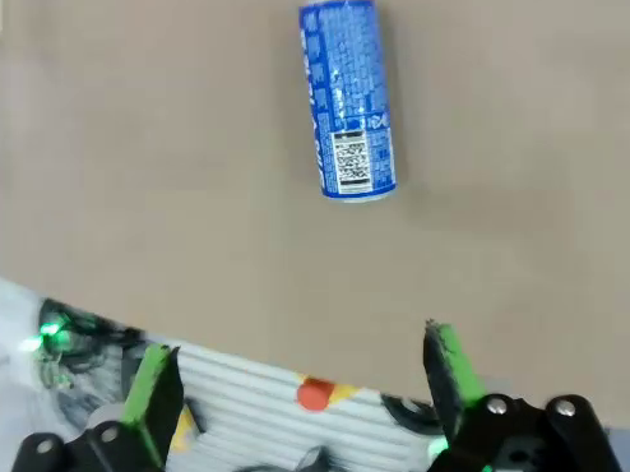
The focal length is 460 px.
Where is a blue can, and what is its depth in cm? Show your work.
Position in the image: (343, 64)
Edges: (310, 103), (386, 93)
Apparent size = √((386 − 310)² + (103 − 93)²) = 77 px
True size ≈ 5.0 cm
Depth = focal length × true size / apparent size = 460 × 5.0 / 77 = 29.9 cm
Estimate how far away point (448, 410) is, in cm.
10.7
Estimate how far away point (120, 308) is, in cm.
48.4
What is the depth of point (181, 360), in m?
0.670
